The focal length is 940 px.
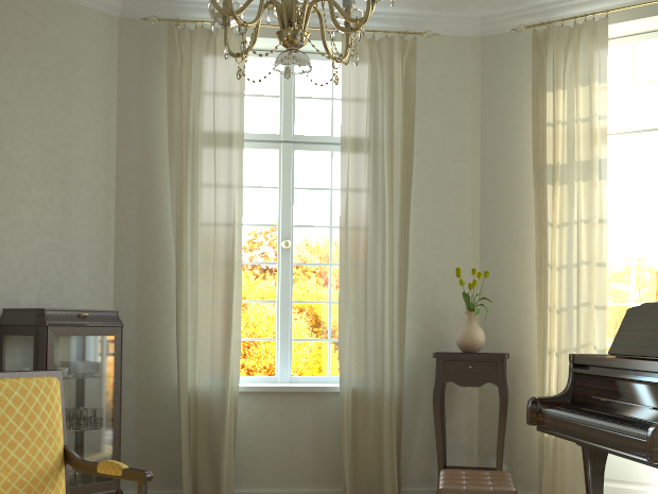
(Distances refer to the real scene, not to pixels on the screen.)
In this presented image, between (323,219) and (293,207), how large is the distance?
25 cm

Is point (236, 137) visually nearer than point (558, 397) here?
No

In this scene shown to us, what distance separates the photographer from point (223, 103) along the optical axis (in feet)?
22.1

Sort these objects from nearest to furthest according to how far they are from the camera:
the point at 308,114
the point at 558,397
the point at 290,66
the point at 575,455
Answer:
1. the point at 290,66
2. the point at 558,397
3. the point at 575,455
4. the point at 308,114

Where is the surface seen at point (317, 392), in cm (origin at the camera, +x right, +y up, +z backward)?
(-8, -106, -684)

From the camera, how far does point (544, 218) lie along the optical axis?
6.64m

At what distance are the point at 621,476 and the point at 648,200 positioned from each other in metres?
1.96

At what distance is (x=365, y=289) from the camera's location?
6.76 meters

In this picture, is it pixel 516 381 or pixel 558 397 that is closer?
pixel 558 397

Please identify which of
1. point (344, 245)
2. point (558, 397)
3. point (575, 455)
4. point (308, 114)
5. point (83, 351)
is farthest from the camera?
point (308, 114)

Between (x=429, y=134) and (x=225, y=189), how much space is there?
5.26 ft

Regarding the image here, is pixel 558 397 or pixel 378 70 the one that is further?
pixel 378 70

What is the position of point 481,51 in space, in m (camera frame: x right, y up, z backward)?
(1.15, 1.47, -7.21)

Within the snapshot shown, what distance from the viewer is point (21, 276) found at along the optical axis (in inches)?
241

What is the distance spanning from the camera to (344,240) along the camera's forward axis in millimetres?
6772

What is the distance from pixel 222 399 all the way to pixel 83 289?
1226mm

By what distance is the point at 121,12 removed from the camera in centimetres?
685

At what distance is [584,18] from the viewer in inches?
265

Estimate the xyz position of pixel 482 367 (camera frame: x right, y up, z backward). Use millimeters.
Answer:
(1067, -835, -6512)

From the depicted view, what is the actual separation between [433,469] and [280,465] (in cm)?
114

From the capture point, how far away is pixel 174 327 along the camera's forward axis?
22.1 feet

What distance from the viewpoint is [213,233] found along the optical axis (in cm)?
666

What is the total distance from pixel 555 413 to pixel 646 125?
2.62 m
